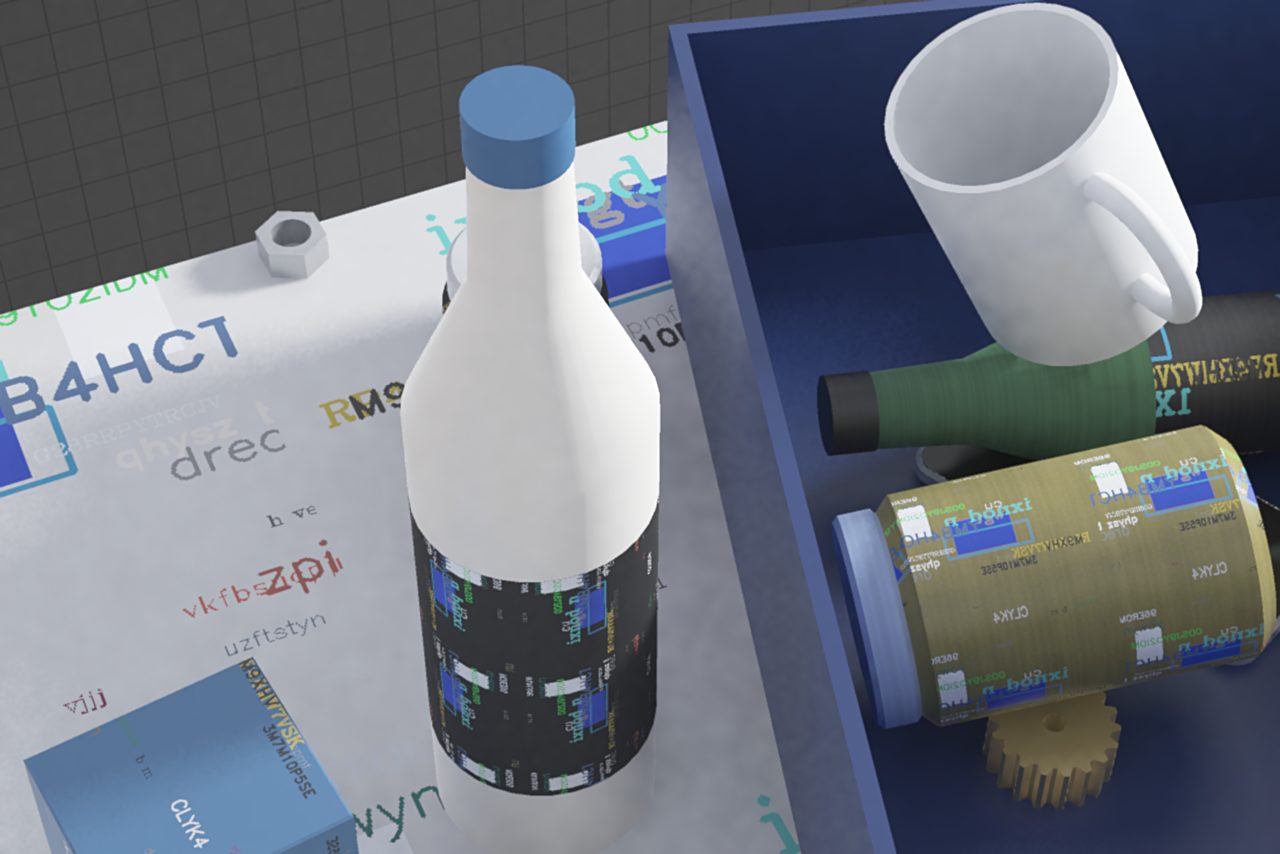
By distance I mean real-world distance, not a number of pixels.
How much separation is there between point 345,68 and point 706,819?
52.7 centimetres

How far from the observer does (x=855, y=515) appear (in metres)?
0.859

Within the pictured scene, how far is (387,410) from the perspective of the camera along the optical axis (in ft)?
3.297

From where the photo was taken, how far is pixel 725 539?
3.151 ft

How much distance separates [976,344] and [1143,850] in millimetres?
241

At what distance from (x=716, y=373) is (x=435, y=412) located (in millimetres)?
236

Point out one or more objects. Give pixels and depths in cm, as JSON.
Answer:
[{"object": "nut", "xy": [291, 233], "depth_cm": 106.5}]

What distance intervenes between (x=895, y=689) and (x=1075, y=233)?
16.7 cm

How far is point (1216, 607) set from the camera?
2.716 ft

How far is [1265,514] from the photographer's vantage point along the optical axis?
95.5 centimetres

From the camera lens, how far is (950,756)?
0.890 metres

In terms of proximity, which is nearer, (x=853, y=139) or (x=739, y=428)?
(x=739, y=428)

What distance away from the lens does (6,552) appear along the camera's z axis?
0.956m

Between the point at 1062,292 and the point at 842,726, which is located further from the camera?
the point at 1062,292

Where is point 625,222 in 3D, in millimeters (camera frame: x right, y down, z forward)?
(-6, -86, 1078)

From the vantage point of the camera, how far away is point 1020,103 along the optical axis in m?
0.928

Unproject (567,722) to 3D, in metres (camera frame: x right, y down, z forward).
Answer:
(-0.023, 0.093, 0.807)

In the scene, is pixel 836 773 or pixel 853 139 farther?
pixel 853 139
